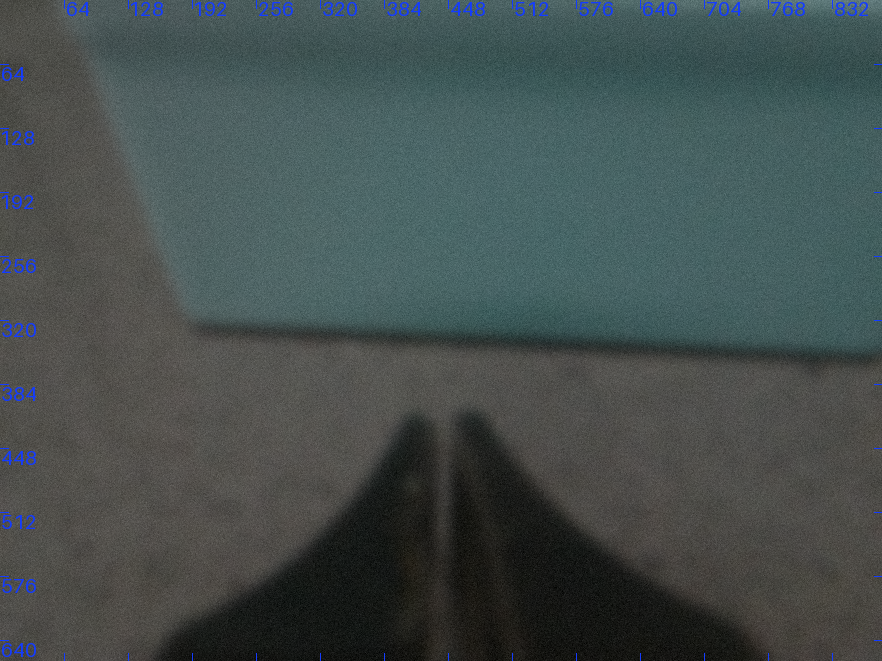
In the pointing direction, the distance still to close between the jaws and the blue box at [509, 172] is 7.4cm.
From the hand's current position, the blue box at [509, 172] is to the right.
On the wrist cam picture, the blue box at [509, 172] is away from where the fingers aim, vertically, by 4.3cm up.
